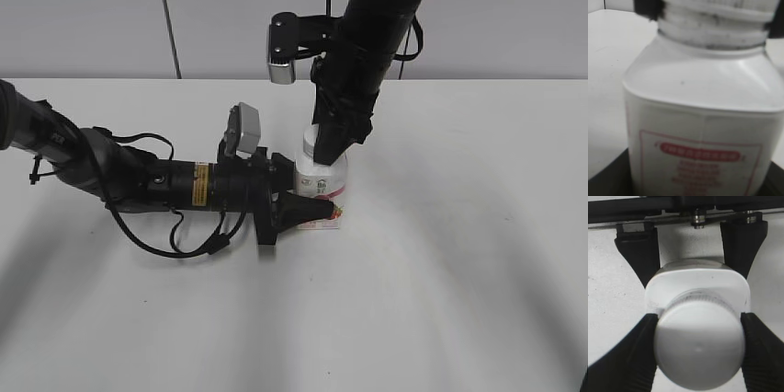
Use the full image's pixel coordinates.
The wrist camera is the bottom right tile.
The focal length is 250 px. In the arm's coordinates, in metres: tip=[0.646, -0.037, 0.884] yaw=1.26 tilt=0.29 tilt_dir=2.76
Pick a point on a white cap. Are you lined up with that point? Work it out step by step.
White cap: at (699, 349)
Going straight down, the gripper lands at: (699, 331)
Error right in the image ≈ -0.002 m
Error up in the image ≈ 0.002 m
Image right, in the arm's axes = (cos(yaw), sin(yaw)) = (cos(1.26), sin(1.26)) = (0.306, 0.952)
Image up, in the arm's axes = (-sin(yaw), cos(yaw)) = (-0.952, 0.306)
Move = error right × image right + error up × image up = -0.002 × (0.306, 0.952) + 0.002 × (-0.952, 0.306) = (-0.003, -0.001) m
New position = tip + move = (0.646, -0.037) + (-0.003, -0.001) = (0.643, -0.038) m
Length of the move = √((-0.003)² + (-0.001)²) = 0.003 m
Lined up (within 0.02 m)? 0.003 < 0.02, so yes
